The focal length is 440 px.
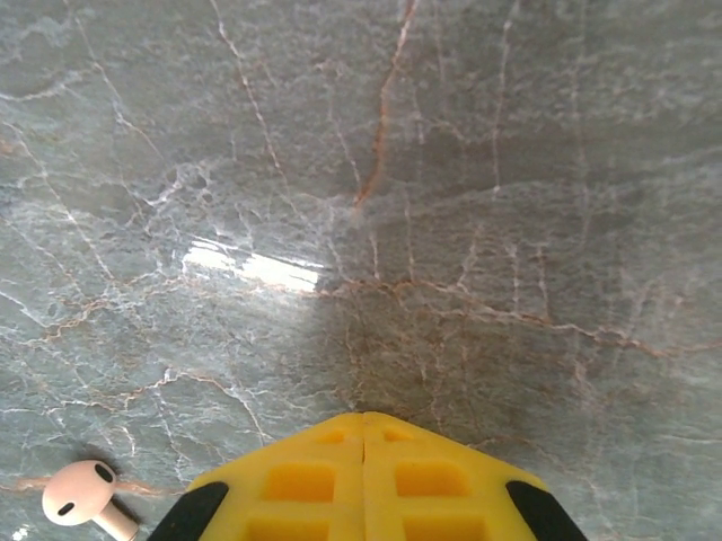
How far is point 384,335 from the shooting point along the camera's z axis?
80 millimetres

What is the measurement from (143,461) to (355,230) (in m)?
0.09

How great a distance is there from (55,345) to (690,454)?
13.3cm

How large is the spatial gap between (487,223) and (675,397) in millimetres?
45

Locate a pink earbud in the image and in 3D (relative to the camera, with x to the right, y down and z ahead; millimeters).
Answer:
(75, 496), at (-75, 60, 113)

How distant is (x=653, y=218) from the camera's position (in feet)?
0.20

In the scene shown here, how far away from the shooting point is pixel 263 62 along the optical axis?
0.06 meters

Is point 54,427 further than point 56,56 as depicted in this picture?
Yes

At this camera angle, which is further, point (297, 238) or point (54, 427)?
point (54, 427)

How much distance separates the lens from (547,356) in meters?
0.07

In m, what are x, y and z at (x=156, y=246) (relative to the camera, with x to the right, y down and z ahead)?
(-0.039, -0.004, 0.082)

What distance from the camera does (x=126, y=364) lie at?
99mm

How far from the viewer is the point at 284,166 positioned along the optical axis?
0.07 metres

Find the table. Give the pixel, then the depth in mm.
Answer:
(474, 169), 63 mm

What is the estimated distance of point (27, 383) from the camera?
11.1cm

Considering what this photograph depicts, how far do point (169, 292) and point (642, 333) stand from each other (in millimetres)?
84

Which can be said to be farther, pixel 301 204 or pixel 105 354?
pixel 105 354

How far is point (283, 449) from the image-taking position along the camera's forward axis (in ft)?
0.24

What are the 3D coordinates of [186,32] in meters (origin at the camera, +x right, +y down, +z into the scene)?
(-0.026, -0.034, 0.062)
